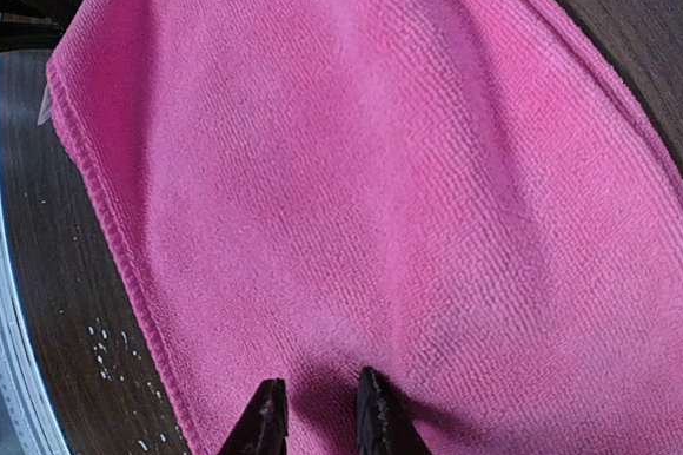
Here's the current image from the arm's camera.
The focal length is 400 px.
left/right shift for the pink cloth at x=356, y=155 ... right by 0.7 centimetres
approach-axis distance from the gripper tips to the pink cloth at x=356, y=155 ... 2.4 centimetres
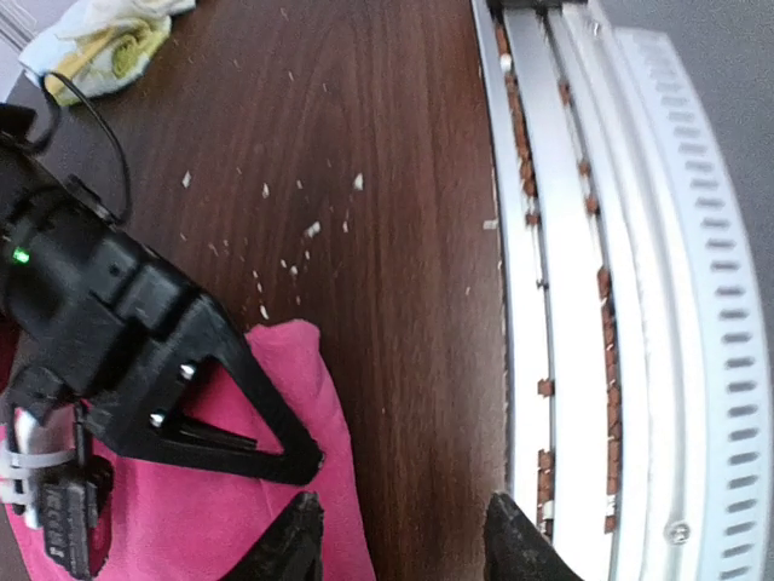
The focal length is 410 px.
left/right shift for the towel at x=103, y=42 ... left by 25.8 centimetres
approach-axis distance from the gripper tips to the pink cloth at x=184, y=523 ... 3.4 centimetres
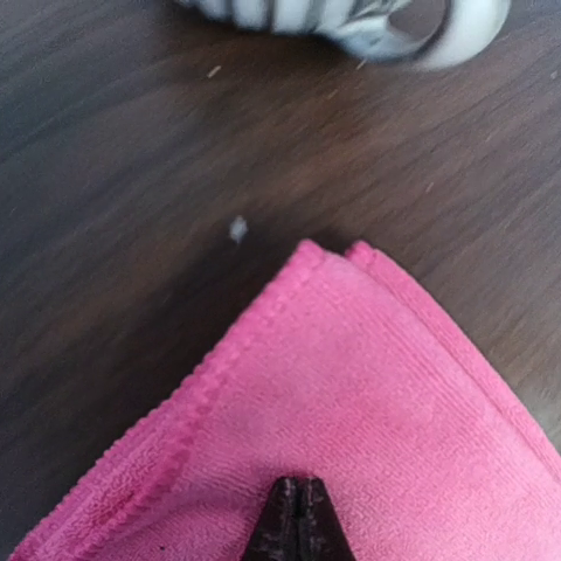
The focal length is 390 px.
left/right shift for the pink towel at x=345, y=380 ... right by 1.1 centimetres
approach-axis distance from the gripper tips to the pink towel at x=345, y=380 ... 0.9 centimetres
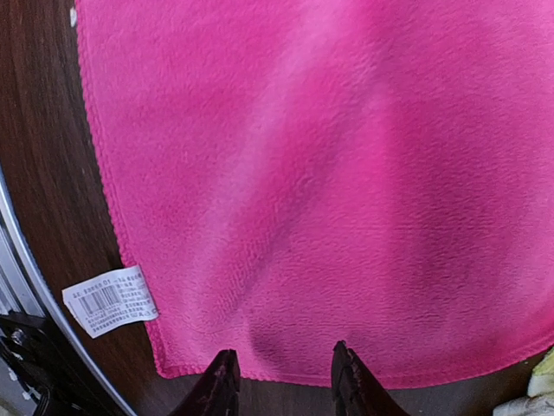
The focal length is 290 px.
left/right shift for the pink towel at x=327, y=169 ... right by 1.2 centimetres
approach-axis distance from the gripper tips to the pink towel at x=327, y=169 ... 1.8 centimetres
